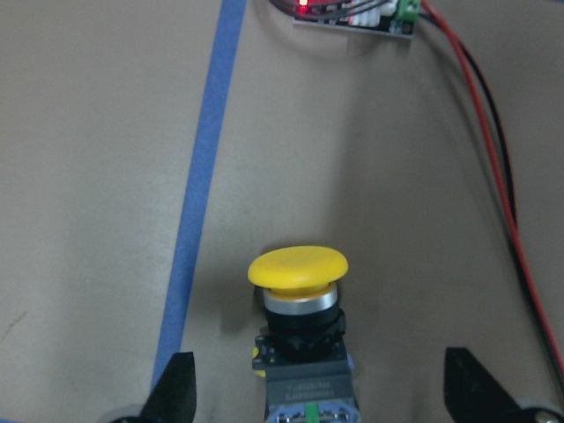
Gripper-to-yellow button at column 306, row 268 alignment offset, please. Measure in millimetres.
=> Correction is 4 millimeters left and 39 millimeters up.
